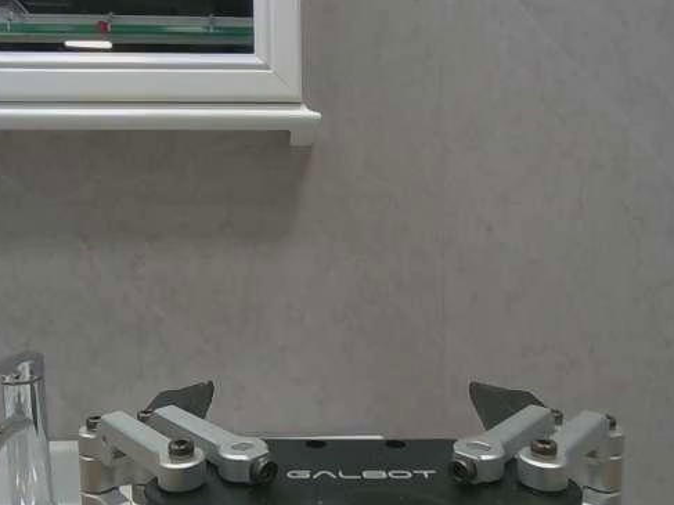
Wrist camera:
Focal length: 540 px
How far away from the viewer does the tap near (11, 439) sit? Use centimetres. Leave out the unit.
54.9
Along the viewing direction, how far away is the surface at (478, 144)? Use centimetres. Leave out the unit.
68.9
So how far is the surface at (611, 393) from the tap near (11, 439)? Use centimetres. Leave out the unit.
72.3
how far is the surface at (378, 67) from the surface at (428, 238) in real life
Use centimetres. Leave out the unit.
22.1
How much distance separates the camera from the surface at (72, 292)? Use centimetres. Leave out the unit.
64.1
